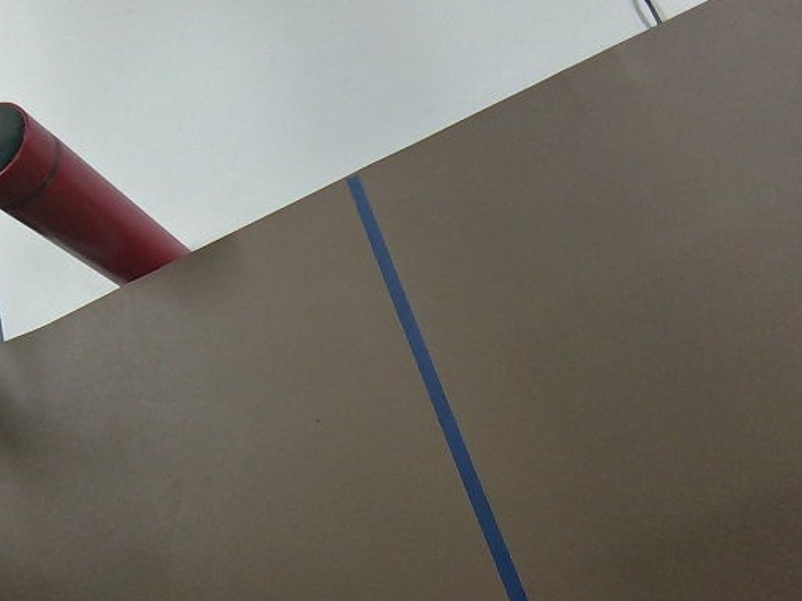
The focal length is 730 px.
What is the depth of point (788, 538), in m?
0.404
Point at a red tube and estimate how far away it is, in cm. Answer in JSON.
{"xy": [3, 155], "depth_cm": 48.0}
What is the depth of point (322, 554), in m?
0.470
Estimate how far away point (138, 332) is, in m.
0.560
